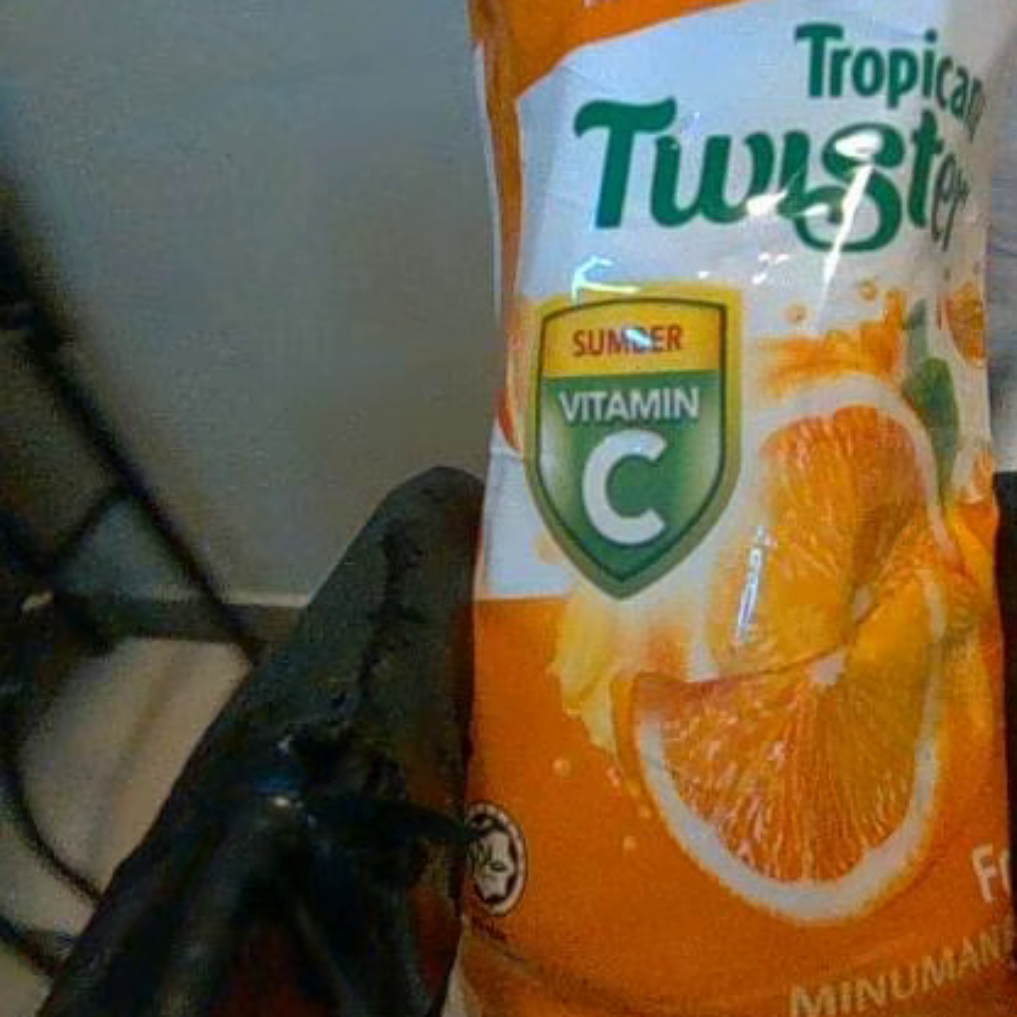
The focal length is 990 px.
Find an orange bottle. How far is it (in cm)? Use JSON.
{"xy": [734, 820], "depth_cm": 6.8}
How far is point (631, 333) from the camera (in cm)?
7.5
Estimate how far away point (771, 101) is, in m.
0.075
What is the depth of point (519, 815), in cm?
7.2
